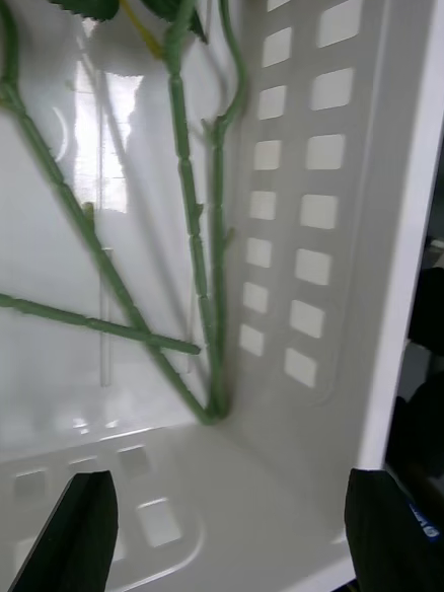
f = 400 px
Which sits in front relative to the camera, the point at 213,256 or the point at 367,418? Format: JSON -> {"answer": "point at 367,418"}
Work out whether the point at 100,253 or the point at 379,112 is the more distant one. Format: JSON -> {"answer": "point at 100,253"}
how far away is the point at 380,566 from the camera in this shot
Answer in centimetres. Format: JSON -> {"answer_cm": 9.0}
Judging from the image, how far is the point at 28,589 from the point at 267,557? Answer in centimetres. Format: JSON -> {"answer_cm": 11.4}
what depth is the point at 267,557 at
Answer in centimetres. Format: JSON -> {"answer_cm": 16.5}
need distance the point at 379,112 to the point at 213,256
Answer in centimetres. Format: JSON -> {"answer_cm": 10.6}
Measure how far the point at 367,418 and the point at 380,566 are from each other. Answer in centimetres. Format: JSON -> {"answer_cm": 7.3}
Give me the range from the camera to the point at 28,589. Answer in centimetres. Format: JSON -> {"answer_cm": 7.9}
